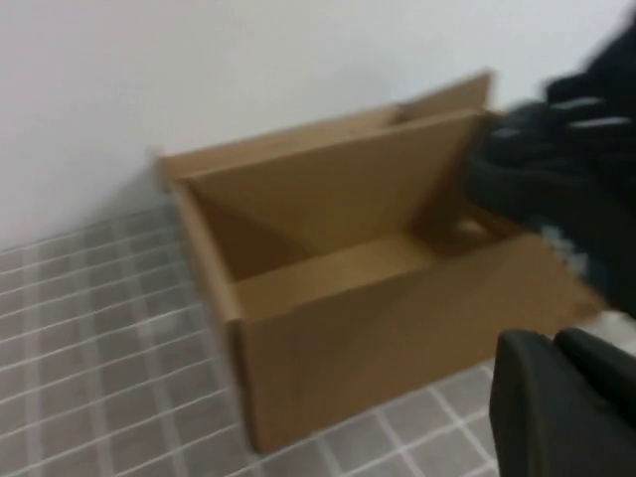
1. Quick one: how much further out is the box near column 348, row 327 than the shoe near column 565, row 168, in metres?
0.109 m.
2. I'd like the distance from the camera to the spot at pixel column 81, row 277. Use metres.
0.640 m.
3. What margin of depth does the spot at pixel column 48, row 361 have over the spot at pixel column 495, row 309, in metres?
0.086 m.
